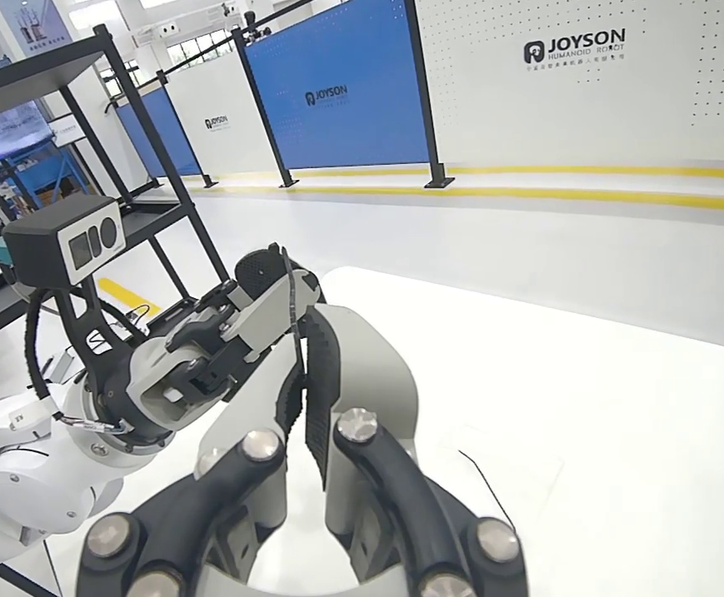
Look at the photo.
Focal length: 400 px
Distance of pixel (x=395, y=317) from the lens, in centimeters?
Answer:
about 59.0 centimeters
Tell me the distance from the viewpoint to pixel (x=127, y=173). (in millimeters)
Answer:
about 4094 millimeters
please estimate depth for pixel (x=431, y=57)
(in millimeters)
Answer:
about 2340 millimeters
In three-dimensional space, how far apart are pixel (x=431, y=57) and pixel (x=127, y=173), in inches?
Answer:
about 132.7 inches
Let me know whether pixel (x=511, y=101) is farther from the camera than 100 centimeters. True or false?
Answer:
true
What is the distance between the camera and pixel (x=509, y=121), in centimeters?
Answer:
about 229.3 centimeters
